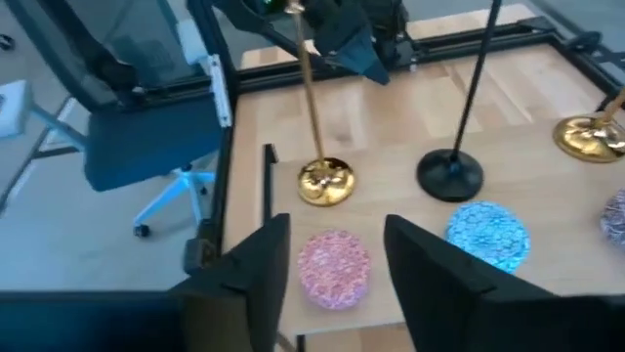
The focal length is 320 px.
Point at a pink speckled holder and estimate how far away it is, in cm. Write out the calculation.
Position in the image: (333, 260)
Endpoints: (333, 230), (333, 309)
Size in the image = 309 − 230 = 79 px
Real size ≈ 6.5 cm
Depth = focal length × real size ÷ size in the image = 320 × 6.5 ÷ 79 = 26.3 cm
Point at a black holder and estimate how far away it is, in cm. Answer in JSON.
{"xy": [450, 172], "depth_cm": 32.6}
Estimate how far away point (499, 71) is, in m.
0.664
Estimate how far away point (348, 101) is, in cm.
67.8
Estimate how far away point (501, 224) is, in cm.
26.1
